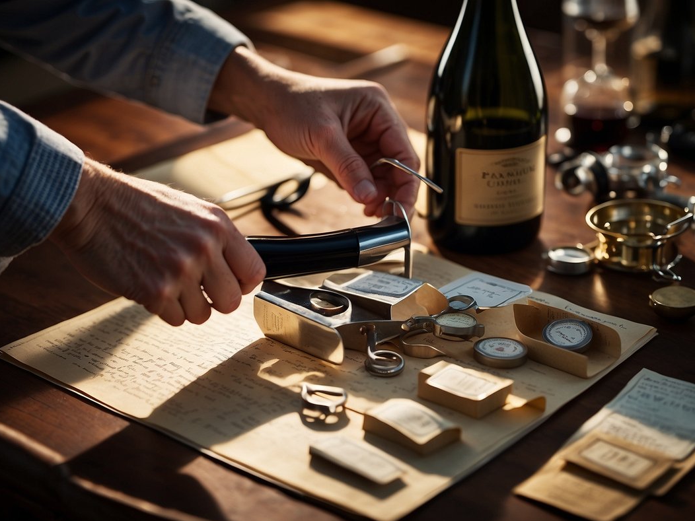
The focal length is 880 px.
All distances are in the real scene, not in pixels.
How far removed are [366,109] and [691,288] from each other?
0.43 m

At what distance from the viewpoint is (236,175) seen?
127 cm

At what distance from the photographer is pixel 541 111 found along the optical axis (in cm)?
102

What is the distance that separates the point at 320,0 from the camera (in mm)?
2208

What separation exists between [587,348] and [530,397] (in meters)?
0.10

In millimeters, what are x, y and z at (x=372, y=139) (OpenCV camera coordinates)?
(32, -151, 1105)

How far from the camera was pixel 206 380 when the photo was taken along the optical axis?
79cm

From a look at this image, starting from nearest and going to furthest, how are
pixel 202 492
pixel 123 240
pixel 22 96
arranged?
1. pixel 202 492
2. pixel 123 240
3. pixel 22 96

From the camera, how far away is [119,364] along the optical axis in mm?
824

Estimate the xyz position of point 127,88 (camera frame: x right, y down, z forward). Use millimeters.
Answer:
(-320, -249, 1286)

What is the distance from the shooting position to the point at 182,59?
4.01ft

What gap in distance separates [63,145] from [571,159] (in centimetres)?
76

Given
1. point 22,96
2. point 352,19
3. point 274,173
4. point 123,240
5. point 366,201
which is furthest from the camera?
point 22,96

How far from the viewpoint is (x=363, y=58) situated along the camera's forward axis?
1786 mm

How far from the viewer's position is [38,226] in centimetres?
76

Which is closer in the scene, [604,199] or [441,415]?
[441,415]

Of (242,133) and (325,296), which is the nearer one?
(325,296)

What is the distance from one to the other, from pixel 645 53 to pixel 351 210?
617mm

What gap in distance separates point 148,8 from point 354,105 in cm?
36

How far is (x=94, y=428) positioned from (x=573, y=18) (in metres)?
1.08

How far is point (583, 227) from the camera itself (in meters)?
1.10

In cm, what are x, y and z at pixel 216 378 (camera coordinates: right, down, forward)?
(-12, 11, 79)

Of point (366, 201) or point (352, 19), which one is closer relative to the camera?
point (366, 201)
